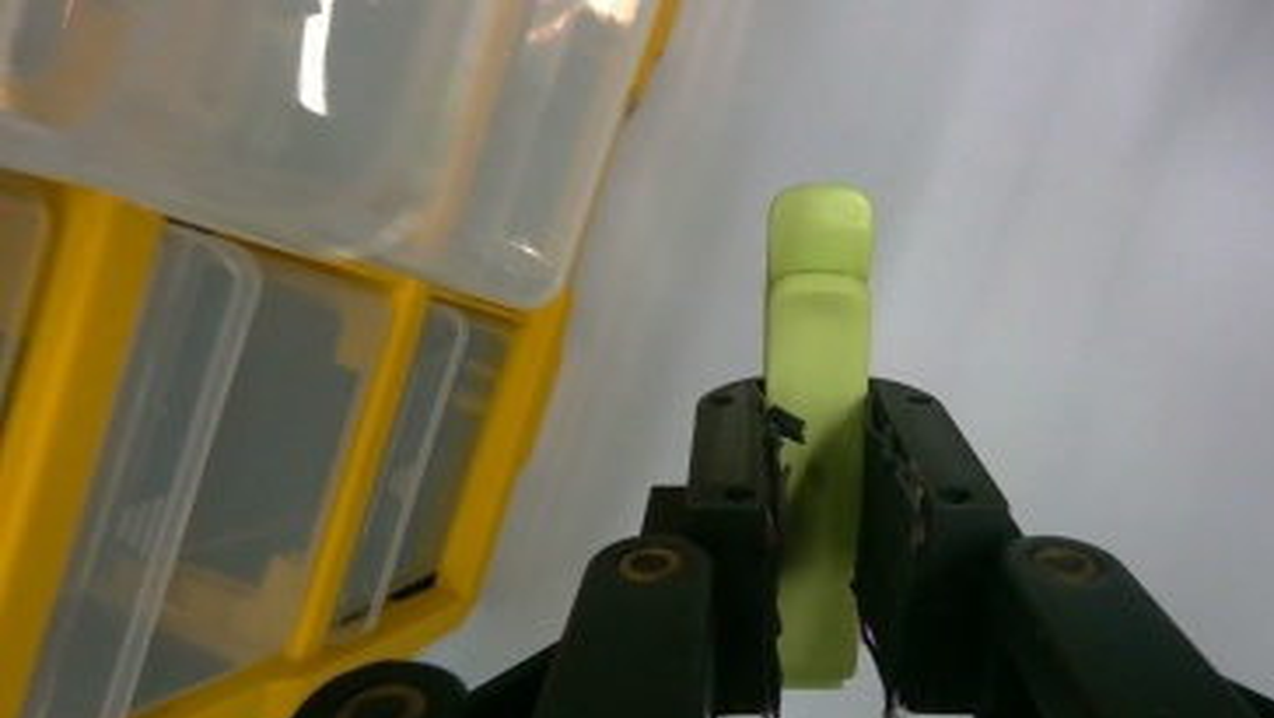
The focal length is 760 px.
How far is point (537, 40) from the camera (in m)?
0.242
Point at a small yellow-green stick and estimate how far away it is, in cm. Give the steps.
Pixel: (817, 348)
Opposite edges: (807, 685), (822, 188)
Size in pixels = √((822 - 807)² + (685 - 188)²) = 497 px
Actual size ≈ 5.9 cm
Distance from the camera = focal length · actual size / size in pixels = 760 · 5.9 / 497 = 9.0 cm
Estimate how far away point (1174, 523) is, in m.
0.316
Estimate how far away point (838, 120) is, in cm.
32.9
